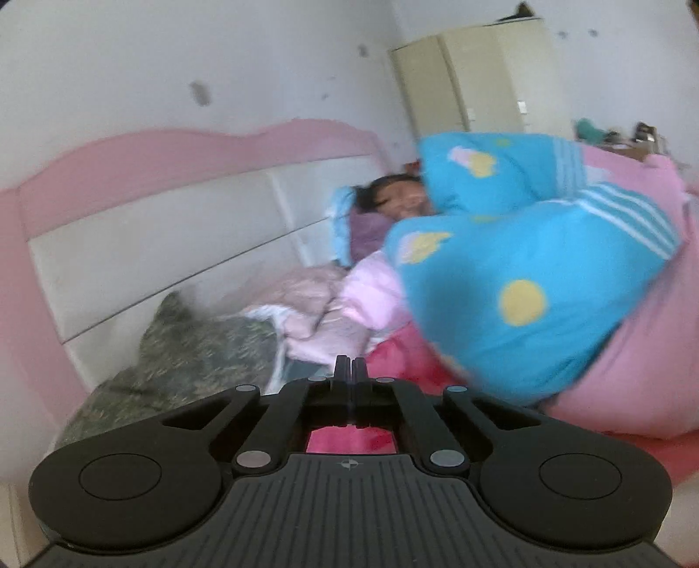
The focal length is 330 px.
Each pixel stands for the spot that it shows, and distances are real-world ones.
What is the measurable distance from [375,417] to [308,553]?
2.44 inches

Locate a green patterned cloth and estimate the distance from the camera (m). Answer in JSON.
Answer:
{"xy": [188, 350], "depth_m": 0.457}

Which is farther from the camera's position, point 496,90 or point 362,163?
point 496,90

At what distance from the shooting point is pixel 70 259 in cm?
41.4

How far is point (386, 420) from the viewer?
99 millimetres

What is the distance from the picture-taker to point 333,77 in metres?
1.214

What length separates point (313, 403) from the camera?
9.8cm

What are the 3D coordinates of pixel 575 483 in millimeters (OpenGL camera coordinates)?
(46, -39, -47)

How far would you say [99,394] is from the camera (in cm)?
36.4

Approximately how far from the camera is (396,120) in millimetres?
1649

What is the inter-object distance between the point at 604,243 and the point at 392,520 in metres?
0.366

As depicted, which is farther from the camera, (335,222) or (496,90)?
(496,90)

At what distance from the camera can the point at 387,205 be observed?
88.3 centimetres

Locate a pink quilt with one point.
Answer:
[634, 372]

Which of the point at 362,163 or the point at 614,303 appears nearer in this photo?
the point at 614,303

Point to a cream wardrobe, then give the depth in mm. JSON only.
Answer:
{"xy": [481, 83], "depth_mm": 1545}

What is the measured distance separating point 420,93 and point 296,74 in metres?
1.050

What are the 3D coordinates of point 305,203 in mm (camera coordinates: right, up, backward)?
(-129, 248, -912)

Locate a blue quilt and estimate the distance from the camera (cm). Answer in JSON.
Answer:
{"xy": [524, 284], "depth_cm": 33.3}

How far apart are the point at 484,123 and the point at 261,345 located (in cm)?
181.1

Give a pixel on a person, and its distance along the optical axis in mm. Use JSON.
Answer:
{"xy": [393, 197], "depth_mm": 888}

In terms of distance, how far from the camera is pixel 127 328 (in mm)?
475
